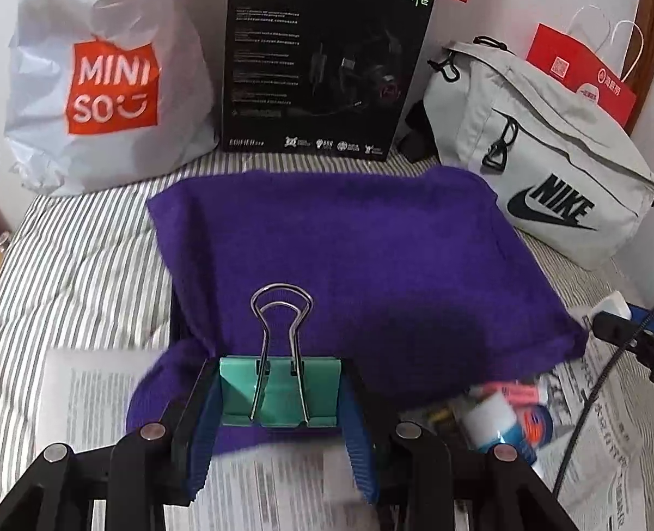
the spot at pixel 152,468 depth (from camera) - 2.2 in
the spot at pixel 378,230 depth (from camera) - 12.6 in
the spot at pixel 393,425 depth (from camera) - 3.0 in
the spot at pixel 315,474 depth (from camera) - 6.8 in
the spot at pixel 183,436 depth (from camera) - 2.6 in
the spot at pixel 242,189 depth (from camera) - 11.1 in
